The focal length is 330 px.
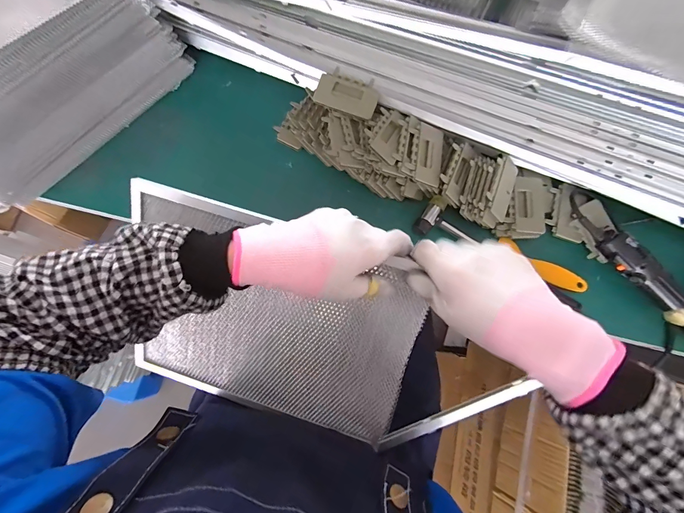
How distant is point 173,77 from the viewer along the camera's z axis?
1.710 ft

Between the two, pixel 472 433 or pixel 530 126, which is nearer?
pixel 530 126

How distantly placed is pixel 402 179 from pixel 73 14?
427 millimetres

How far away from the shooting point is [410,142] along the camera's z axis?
0.445 metres

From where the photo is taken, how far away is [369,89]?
449 mm

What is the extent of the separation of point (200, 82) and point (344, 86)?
252mm

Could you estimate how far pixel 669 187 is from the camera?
16.73 inches

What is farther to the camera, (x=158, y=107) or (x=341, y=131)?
(x=158, y=107)

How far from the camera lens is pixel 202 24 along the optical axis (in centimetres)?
48.0

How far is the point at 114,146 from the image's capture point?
1.717 ft

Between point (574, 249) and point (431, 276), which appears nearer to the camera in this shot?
point (431, 276)

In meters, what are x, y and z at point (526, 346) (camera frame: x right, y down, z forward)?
(0.134, 0.066, 0.241)

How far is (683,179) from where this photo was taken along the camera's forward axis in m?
0.416

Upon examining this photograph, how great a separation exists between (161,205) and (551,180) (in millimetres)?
522

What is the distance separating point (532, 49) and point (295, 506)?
23.14 inches

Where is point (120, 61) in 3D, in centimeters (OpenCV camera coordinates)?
(-29.9, -26.2, 44.7)

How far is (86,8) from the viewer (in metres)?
0.378

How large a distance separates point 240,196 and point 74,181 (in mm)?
255

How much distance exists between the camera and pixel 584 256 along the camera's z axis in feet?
1.526

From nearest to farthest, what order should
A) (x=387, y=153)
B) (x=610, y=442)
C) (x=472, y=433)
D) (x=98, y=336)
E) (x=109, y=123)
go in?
1. (x=610, y=442)
2. (x=98, y=336)
3. (x=387, y=153)
4. (x=109, y=123)
5. (x=472, y=433)

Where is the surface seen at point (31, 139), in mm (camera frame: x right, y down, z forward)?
(-402, -151, 429)

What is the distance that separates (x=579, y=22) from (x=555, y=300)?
35.1 cm

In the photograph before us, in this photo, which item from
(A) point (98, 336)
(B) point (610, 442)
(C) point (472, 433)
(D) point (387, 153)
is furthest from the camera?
(C) point (472, 433)
